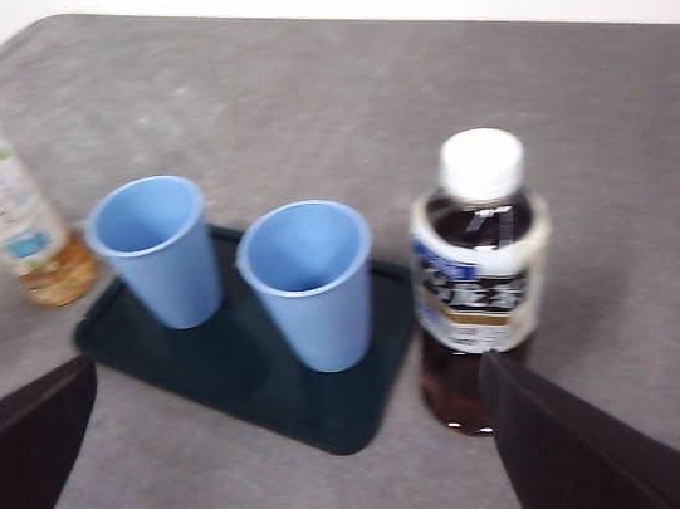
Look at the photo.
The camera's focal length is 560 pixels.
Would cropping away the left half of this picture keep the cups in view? no
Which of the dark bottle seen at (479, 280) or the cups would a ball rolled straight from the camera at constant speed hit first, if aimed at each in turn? the dark bottle
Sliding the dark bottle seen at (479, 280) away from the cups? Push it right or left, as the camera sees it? right
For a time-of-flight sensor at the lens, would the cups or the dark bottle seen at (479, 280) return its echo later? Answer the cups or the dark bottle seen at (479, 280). the cups
